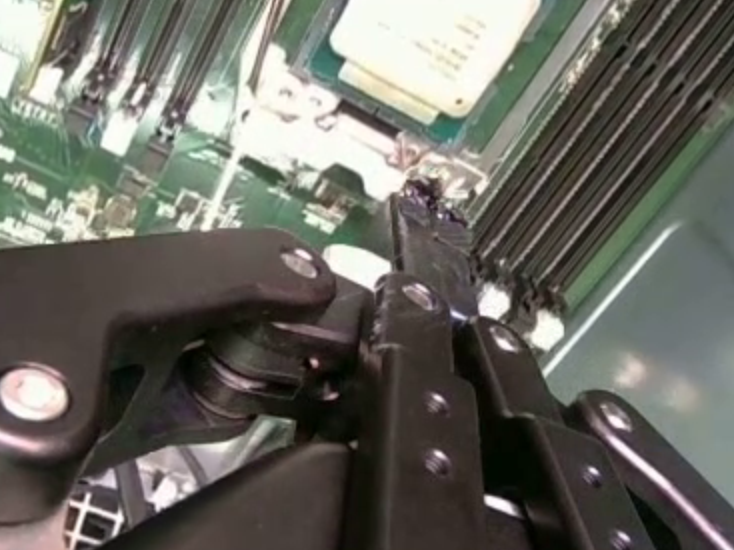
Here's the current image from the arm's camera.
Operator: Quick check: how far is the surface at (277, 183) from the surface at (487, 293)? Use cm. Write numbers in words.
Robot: seven centimetres
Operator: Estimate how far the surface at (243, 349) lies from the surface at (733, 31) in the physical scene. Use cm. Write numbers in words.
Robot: seventeen centimetres
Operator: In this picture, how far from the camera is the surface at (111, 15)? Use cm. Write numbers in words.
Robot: twenty centimetres
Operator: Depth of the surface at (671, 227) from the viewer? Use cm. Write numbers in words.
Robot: twenty-three centimetres
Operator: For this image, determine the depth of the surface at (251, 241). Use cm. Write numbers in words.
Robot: eleven centimetres
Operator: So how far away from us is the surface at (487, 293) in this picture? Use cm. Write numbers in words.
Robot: twenty-three centimetres
